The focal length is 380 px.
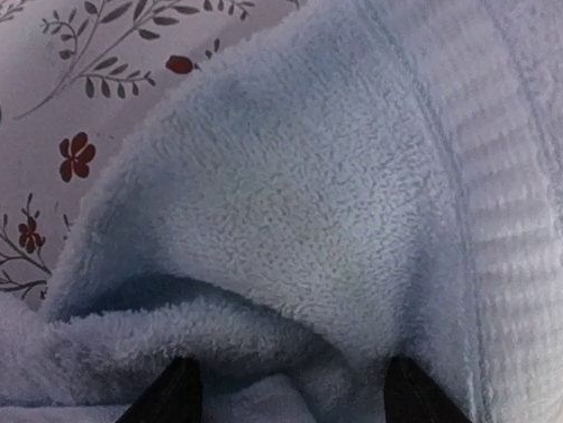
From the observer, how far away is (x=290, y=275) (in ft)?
0.300

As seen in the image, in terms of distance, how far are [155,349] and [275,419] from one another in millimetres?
38

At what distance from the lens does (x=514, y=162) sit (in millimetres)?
65

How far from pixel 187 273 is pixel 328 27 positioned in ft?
0.229

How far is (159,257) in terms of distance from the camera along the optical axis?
0.321 feet

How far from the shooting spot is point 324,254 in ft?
0.294

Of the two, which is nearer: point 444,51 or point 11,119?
point 444,51

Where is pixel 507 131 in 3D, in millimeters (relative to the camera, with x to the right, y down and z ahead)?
(44, -15, 65)

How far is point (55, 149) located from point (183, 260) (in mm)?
68

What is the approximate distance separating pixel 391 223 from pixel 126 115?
8.9cm

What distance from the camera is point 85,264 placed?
98mm

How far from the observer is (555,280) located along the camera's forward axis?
6.6 cm

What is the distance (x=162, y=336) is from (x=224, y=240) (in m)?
0.033

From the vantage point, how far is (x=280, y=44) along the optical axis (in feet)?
0.268

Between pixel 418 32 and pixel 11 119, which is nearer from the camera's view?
pixel 418 32

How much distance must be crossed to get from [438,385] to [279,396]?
4.2 centimetres

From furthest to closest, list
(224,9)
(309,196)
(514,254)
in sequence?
(224,9) → (309,196) → (514,254)

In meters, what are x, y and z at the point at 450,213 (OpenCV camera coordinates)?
(0.036, 0.001, 0.076)

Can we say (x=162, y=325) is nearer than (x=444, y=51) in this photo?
No

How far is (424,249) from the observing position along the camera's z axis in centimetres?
8.2

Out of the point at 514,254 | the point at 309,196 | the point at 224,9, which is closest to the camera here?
the point at 514,254

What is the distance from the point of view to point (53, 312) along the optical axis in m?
0.105

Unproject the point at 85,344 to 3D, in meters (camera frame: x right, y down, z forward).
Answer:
(-0.058, 0.041, 0.100)
